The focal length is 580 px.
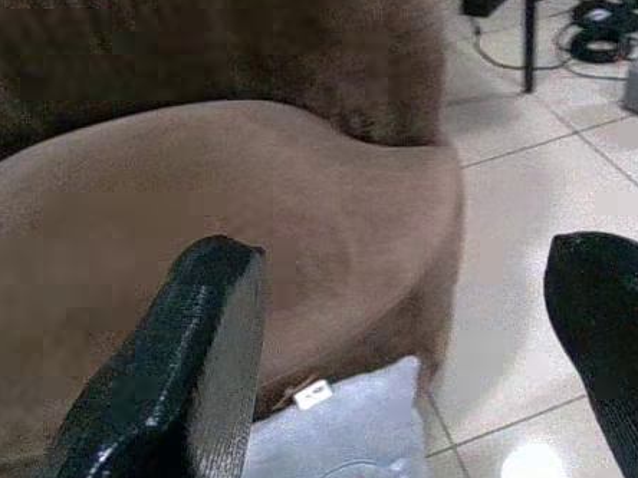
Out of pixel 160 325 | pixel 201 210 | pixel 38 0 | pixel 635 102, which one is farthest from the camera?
pixel 635 102

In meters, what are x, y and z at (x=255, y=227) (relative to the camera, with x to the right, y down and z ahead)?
(-0.064, -0.012, 0.601)

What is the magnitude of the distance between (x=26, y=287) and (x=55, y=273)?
0.028m

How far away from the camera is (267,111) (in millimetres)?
817

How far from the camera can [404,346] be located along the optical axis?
0.630 meters

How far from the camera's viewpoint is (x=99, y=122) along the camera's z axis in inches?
34.67

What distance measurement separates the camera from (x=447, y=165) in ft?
2.305

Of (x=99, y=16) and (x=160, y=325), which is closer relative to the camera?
(x=160, y=325)

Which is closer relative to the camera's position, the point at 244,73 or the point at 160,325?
the point at 160,325

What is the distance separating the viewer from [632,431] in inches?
3.01

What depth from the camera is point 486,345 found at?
913 millimetres

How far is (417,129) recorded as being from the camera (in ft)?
2.286

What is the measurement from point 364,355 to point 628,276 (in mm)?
519

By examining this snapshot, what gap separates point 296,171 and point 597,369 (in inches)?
23.55

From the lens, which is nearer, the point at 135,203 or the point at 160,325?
the point at 160,325

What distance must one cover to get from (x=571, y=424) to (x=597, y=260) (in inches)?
32.47

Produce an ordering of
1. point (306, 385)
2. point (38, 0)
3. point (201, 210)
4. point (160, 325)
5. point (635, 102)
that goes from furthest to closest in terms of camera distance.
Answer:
point (635, 102) > point (38, 0) > point (201, 210) > point (306, 385) > point (160, 325)

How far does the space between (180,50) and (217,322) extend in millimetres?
825

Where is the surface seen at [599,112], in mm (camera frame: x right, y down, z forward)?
(641, -288, 1274)

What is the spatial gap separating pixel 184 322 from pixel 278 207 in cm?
55.3

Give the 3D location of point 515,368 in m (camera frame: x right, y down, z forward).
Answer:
(0.298, 0.197, 0.876)

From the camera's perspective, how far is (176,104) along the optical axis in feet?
2.879

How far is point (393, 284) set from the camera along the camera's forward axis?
0.582 m
